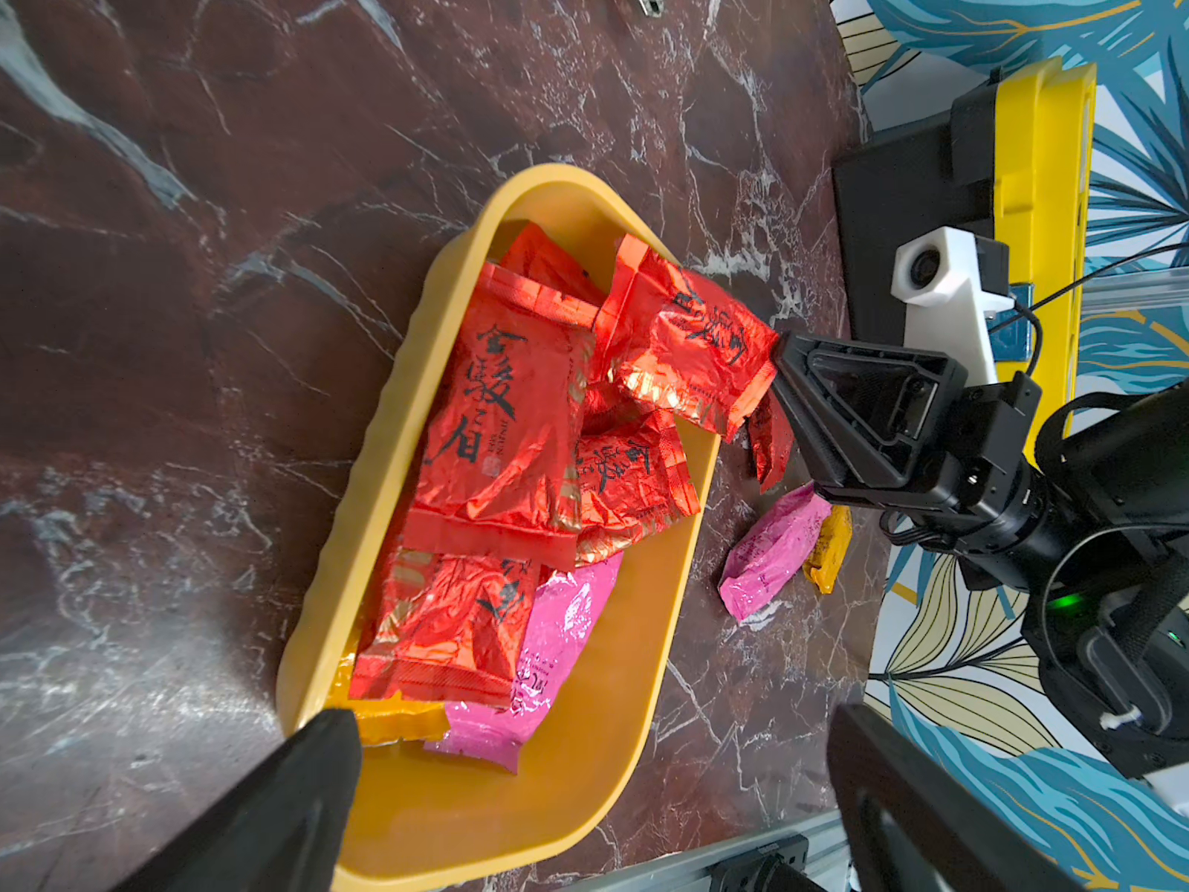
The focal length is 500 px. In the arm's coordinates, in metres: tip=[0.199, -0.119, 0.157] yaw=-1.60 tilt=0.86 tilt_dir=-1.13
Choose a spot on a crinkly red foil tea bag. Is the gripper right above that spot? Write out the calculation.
Crinkly red foil tea bag: at (687, 351)
Where the gripper would land: (392, 597)
Error right in the picture ≈ 0.127 m
Error up in the picture ≈ 0.073 m
Picture right, in the arm's axes = (cos(yaw), sin(yaw)) = (cos(-1.60), sin(-1.60)) = (-0.029, -1.000)
Picture up, in the arm's axes = (-sin(yaw), cos(yaw)) = (1.000, -0.029)
Move = error right × picture right + error up × picture up = 0.127 × (-0.029, -1.000) + 0.073 × (1.000, -0.029) = (0.069, -0.129) m
Target = tip + move = (0.199, -0.119) + (0.069, -0.129) = (0.268, -0.248) m
Distance to move = √(0.069² + (-0.129)²) = 0.146 m
Lined up (within 0.02 m)? 0.146 ≥ 0.02, so no
